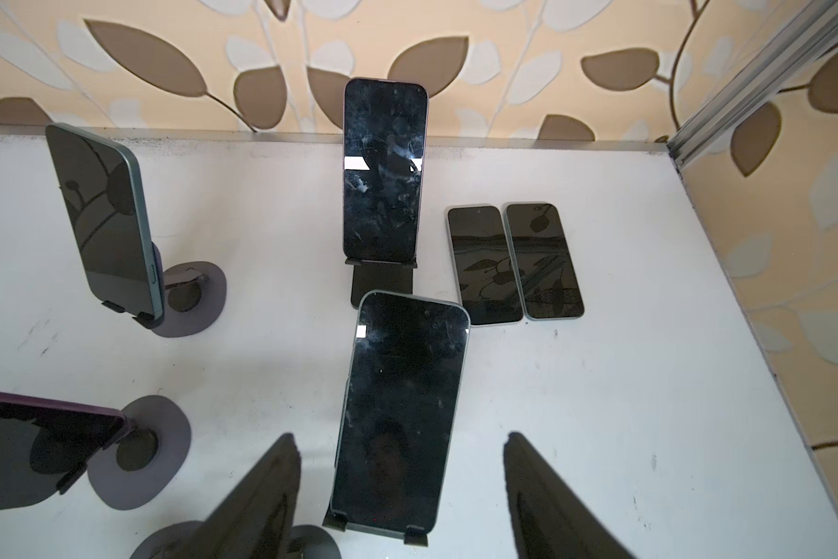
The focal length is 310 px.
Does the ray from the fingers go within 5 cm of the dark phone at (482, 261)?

No.

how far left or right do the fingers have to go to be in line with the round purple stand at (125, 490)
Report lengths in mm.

Left: 243 mm.

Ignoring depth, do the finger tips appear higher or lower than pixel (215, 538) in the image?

Higher.

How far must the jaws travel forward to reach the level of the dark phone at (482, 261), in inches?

11 in.

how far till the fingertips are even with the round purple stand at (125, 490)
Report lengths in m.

0.11 m.

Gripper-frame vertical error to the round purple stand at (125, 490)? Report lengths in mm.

Down: 200 mm.

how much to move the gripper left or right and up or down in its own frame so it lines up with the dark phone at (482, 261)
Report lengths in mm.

Right: 102 mm / down: 75 mm.

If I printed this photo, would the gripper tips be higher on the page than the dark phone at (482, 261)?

No.

